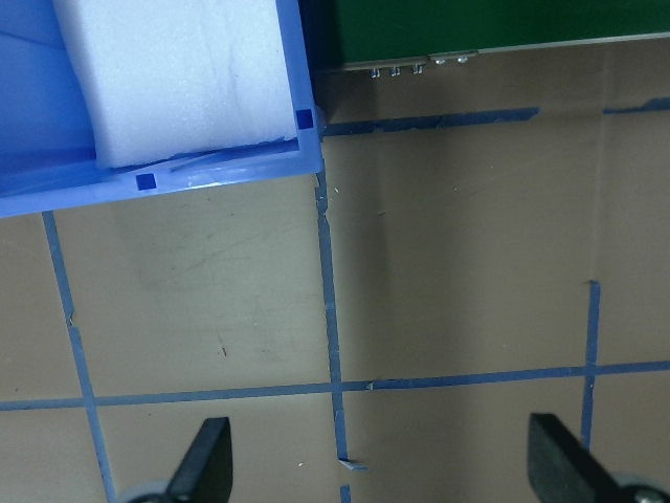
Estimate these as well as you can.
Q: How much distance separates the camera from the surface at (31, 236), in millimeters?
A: 429 millimeters
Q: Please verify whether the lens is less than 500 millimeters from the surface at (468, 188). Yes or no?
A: yes
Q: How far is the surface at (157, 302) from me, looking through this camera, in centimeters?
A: 44.4 centimeters
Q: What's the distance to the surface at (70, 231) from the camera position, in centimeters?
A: 42.8 centimeters
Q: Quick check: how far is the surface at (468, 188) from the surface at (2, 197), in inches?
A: 13.2 inches
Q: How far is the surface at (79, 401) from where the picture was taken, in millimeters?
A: 471 millimeters
